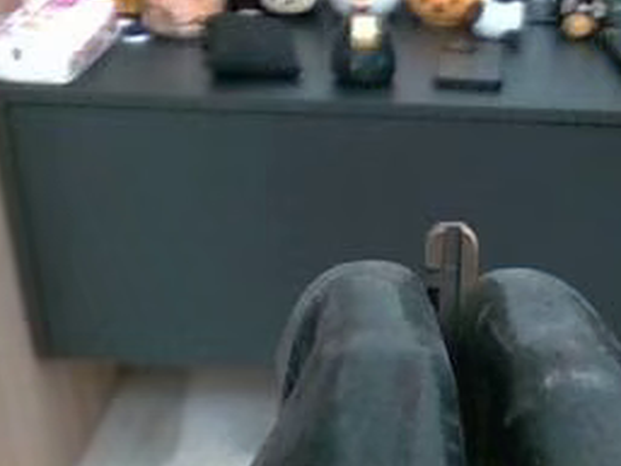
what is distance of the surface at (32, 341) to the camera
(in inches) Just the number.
45.1
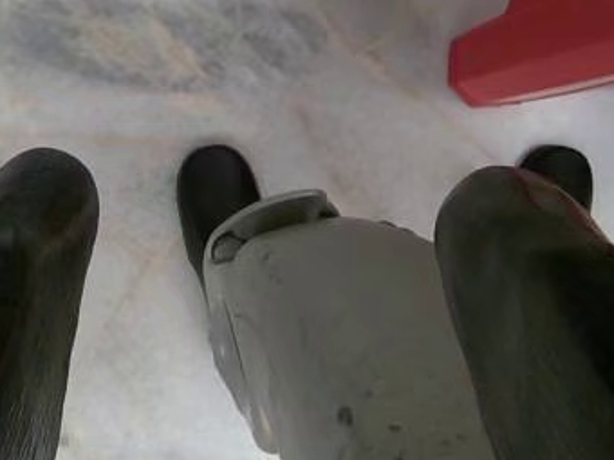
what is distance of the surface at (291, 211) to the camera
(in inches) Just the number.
12.3
